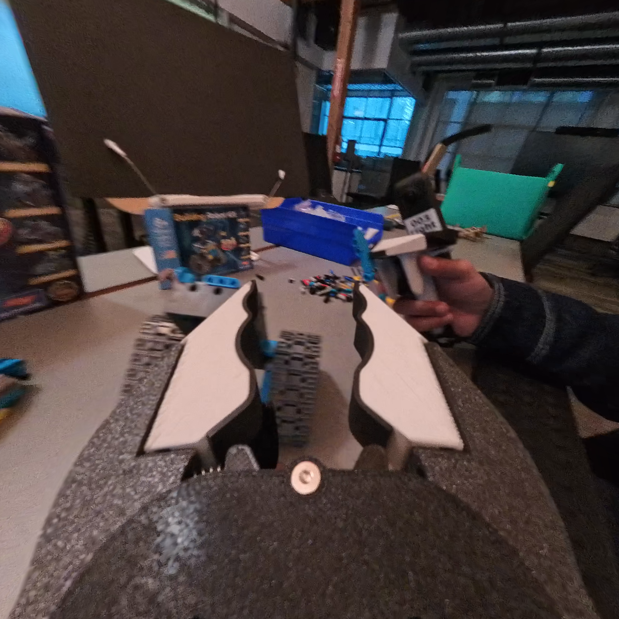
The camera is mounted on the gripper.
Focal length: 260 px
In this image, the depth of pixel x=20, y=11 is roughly 297 mm.
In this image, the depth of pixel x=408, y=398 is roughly 72 mm.
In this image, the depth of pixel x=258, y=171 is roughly 517 mm.
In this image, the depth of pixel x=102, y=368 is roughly 276 mm.
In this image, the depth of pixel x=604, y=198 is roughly 728 mm.
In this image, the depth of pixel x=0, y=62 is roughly 2333 mm.
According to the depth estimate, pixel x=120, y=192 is 372 mm from the camera.
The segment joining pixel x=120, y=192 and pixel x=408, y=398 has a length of 465 mm.
